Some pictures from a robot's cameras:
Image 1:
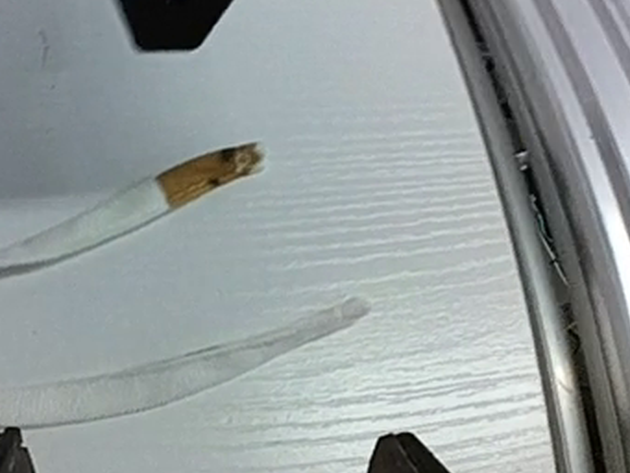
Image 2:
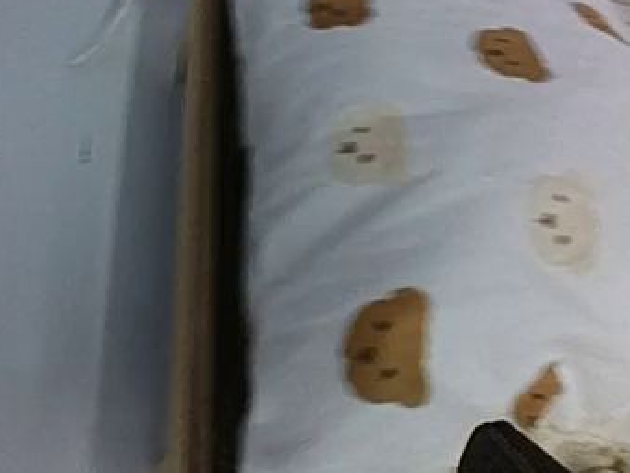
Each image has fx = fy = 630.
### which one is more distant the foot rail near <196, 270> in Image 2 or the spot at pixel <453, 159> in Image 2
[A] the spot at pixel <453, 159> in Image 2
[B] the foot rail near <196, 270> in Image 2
B

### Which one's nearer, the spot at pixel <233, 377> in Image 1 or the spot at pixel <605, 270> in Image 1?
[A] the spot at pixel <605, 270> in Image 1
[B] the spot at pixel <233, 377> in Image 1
B

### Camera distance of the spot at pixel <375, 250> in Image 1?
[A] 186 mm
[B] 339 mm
A

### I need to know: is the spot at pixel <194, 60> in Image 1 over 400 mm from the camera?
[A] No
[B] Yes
A

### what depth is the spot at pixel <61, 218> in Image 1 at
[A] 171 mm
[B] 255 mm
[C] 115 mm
A

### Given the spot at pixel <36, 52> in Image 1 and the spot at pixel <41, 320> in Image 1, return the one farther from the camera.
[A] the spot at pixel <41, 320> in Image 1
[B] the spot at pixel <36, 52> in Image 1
B

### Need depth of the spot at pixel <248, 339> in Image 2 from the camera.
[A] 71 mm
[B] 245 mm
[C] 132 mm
B

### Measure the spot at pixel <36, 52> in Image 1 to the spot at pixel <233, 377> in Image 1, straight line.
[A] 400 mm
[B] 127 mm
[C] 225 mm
B

